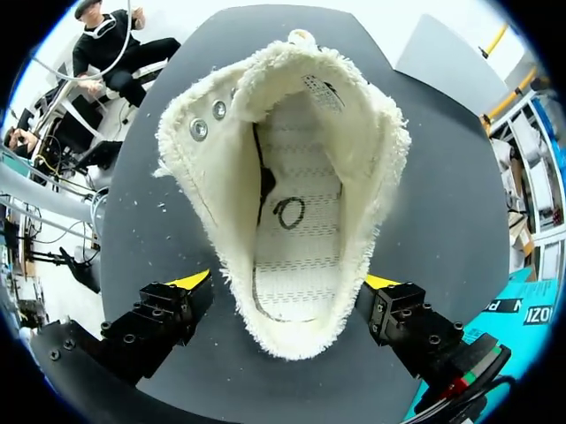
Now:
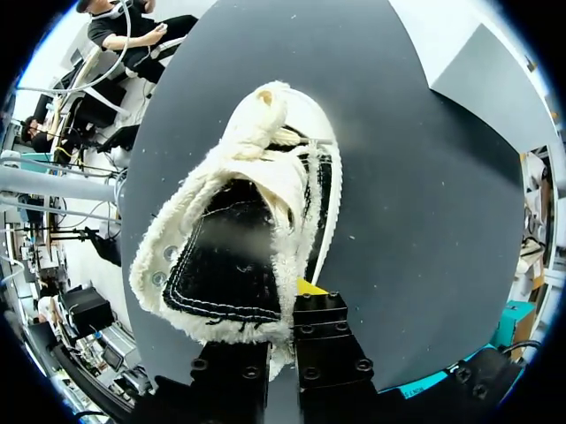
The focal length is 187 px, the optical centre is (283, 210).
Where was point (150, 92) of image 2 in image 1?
[127, 116]
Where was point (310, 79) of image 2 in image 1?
hidden
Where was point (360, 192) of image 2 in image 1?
hidden
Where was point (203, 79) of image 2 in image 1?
[211, 61]
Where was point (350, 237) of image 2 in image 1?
hidden
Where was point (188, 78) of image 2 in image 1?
[196, 62]
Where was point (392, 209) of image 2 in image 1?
hidden
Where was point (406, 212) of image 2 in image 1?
hidden
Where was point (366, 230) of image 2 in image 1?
hidden
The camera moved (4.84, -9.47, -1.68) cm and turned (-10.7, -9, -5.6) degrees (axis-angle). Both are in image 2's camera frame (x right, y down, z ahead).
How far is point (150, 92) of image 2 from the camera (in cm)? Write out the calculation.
Same point in image 1: (127, 116)
Lens distortion: too large to triangulate
Depth by eye ≈ 108.3 cm
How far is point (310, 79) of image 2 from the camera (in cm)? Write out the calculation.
Same point in image 1: hidden, so can't triangulate
Depth by eye ≈ 16.4 cm
